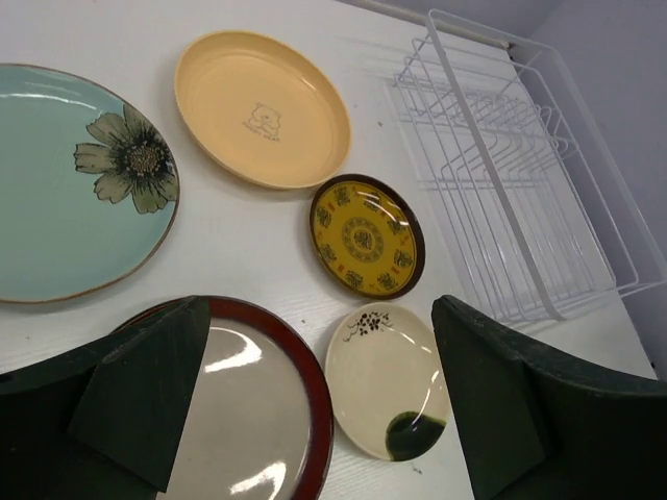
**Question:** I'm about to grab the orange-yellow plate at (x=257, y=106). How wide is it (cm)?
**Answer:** 20

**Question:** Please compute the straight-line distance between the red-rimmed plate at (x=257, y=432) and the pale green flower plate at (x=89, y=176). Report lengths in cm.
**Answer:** 26

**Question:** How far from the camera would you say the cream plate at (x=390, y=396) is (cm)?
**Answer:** 41

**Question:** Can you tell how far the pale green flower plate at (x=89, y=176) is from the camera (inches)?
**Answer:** 13

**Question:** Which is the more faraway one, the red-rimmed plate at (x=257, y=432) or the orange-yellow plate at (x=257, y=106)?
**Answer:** orange-yellow plate

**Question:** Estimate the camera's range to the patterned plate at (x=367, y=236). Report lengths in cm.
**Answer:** 47

